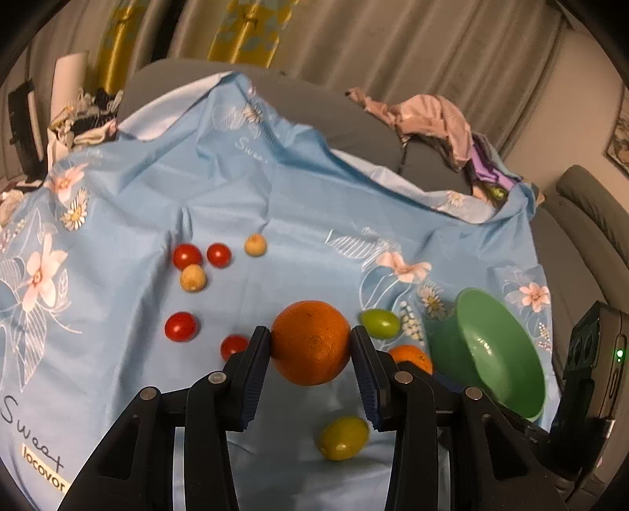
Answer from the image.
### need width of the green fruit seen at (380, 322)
Something like 45 mm.

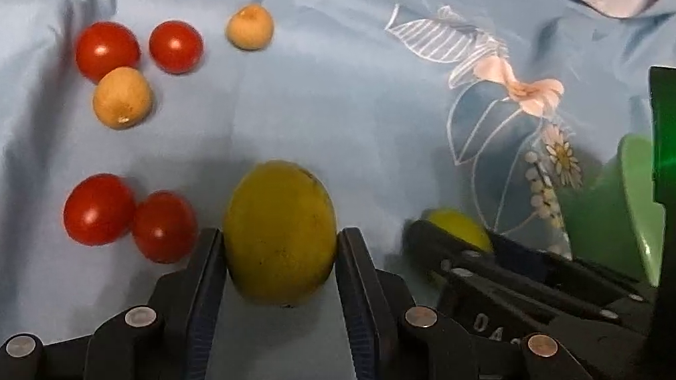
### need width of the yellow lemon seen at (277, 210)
Something like 32 mm.

